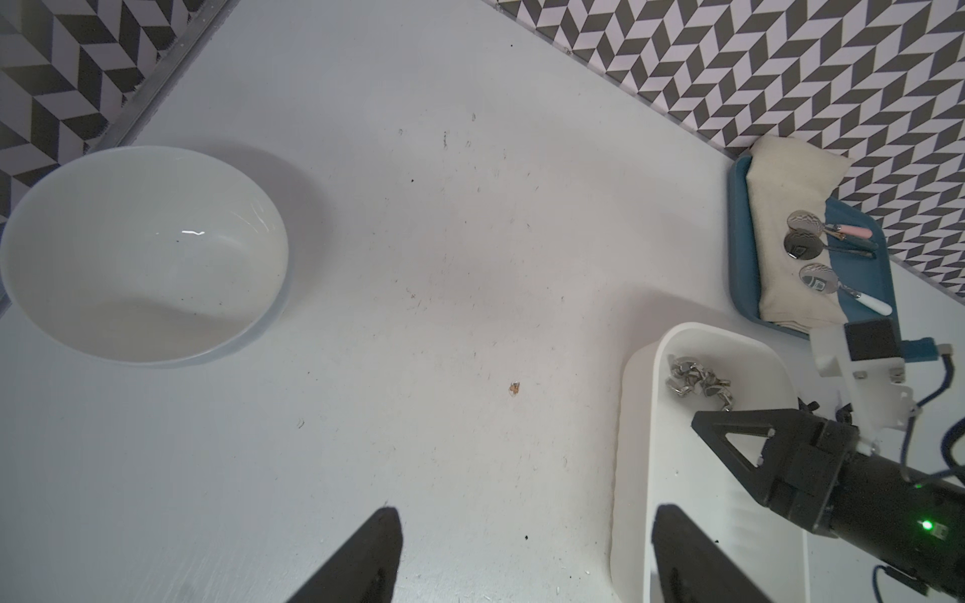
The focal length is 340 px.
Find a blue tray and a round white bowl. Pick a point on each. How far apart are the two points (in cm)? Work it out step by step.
Blue tray: pixel (862, 273), depth ~ 51.1 cm
Round white bowl: pixel (146, 239), depth ~ 23.8 cm
Offset in the image plane ~ 79.9 cm
Depth offset = 51.1 - 23.8 = 27.3 cm
Straight-line distance = sqrt(offset in the image plane**2 + depth offset**2) = sqrt(79.9**2 + 27.3**2) = 84.4 cm
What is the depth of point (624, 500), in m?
0.30
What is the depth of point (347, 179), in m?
0.30
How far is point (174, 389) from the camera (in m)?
0.23
